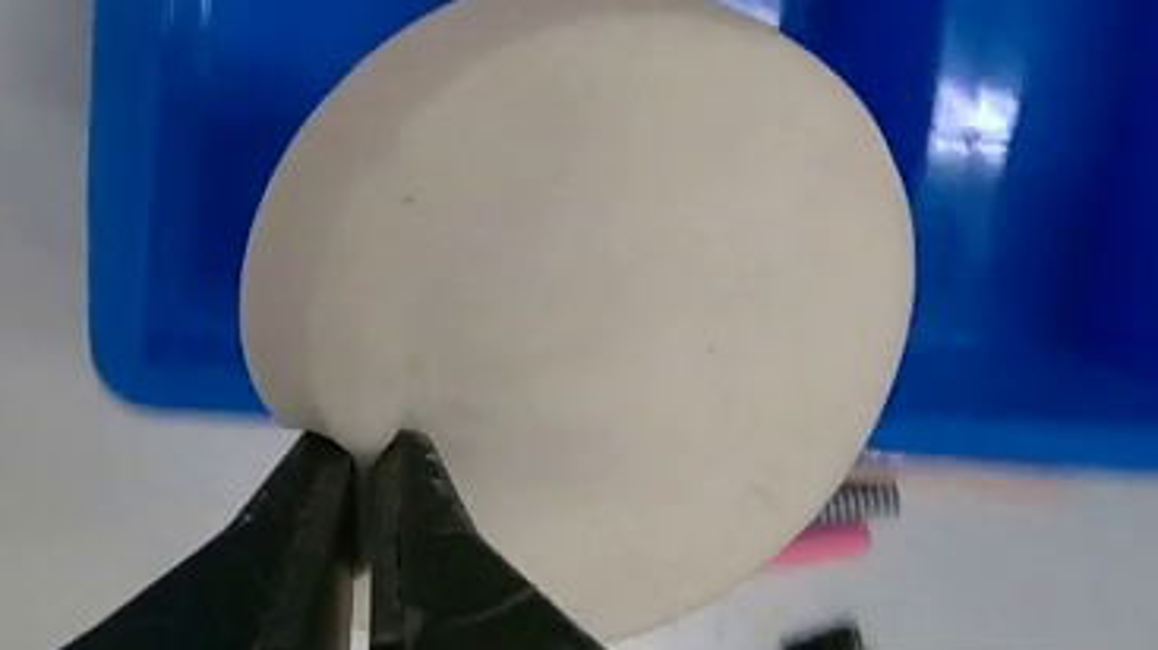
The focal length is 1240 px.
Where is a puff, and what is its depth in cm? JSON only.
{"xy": [591, 288], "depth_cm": 14.4}
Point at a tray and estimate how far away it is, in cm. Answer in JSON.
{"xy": [137, 175], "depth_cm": 23.7}
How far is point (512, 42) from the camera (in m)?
0.133
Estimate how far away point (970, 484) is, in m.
0.348
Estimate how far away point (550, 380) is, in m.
0.145
